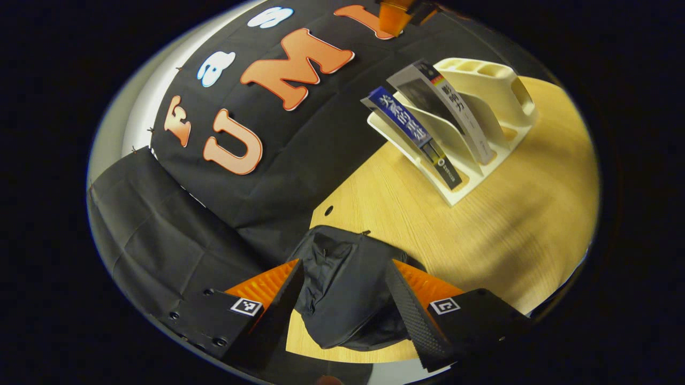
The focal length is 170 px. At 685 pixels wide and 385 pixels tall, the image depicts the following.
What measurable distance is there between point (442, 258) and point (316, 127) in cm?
63.8

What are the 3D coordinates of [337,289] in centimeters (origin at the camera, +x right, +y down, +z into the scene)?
(-0.6, 22.4, 31.7)

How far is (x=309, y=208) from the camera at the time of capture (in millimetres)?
901

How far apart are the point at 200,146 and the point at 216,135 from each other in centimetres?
13.9

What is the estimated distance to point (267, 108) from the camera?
535 millimetres

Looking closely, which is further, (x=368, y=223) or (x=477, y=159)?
(x=368, y=223)

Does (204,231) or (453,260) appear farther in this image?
(204,231)

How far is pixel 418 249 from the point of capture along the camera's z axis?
0.906ft

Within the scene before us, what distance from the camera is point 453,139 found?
24.2 centimetres

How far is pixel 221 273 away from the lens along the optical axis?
645mm

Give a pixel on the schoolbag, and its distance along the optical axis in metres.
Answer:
[342,289], 0.307 metres

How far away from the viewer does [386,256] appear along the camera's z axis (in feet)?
0.95

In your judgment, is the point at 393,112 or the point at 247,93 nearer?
the point at 393,112

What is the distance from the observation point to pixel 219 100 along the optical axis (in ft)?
1.58

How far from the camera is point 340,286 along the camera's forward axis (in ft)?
1.04

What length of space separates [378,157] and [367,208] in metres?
0.30

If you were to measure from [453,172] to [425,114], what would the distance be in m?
0.13

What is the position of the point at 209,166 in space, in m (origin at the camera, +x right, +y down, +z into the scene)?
(-0.691, -0.181, 0.698)
